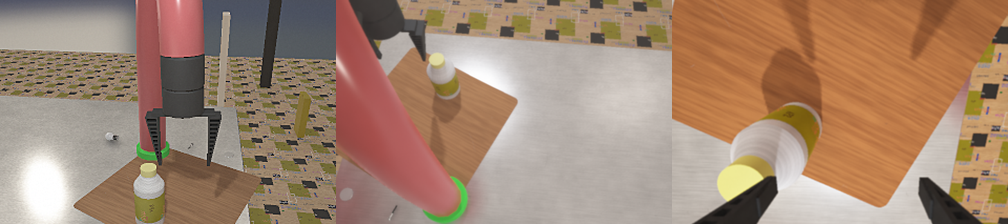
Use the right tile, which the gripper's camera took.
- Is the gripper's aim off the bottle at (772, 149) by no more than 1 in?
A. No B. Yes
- A
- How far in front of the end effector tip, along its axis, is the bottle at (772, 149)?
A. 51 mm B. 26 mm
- B
